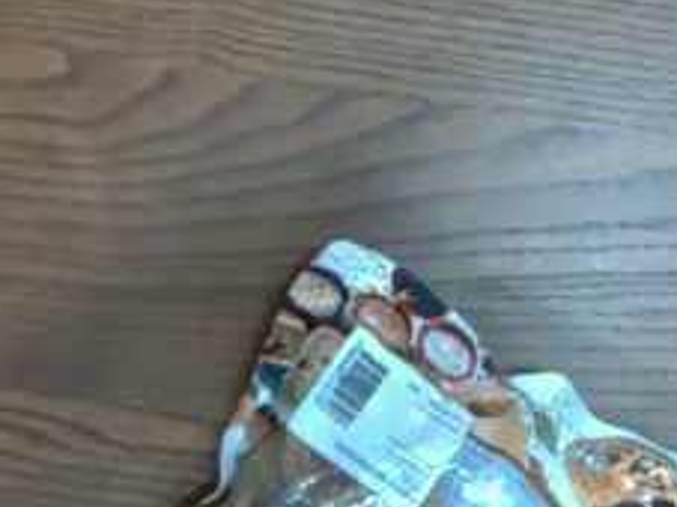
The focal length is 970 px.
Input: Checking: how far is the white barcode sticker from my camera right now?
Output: roughly 12.1 inches
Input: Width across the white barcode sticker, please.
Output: roughly 1.9 inches
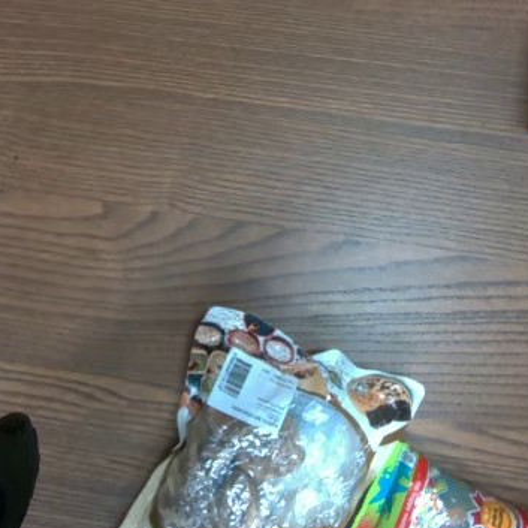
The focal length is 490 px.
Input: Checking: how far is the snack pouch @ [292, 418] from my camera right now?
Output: roughly 11.9 inches
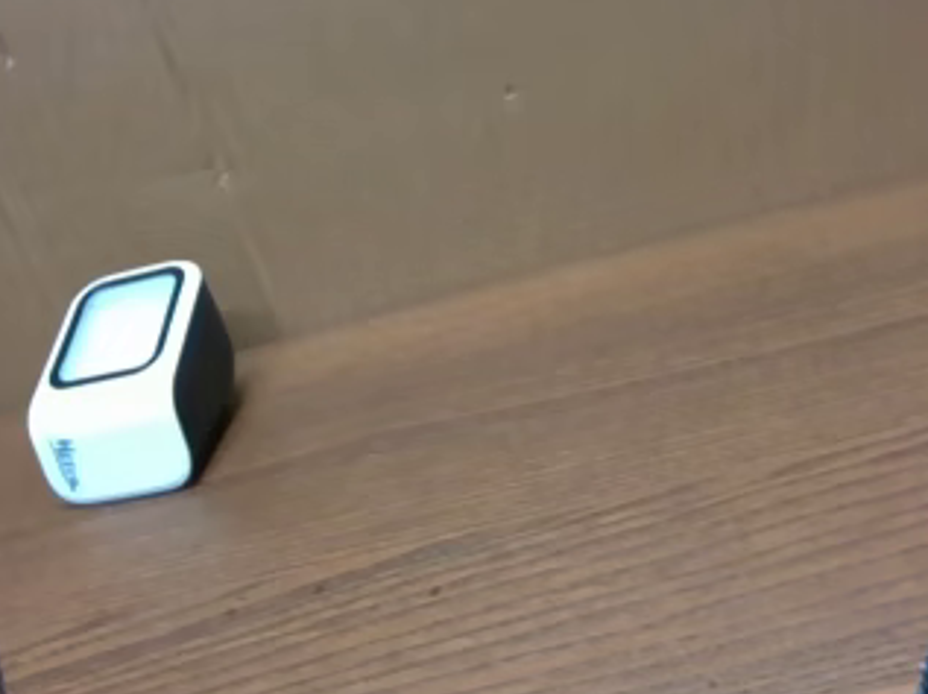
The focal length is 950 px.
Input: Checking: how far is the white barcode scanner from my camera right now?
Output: roughly 19.6 inches
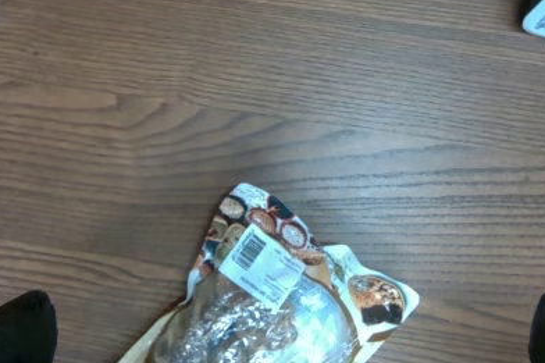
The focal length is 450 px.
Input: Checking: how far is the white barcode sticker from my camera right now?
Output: roughly 12.1 inches
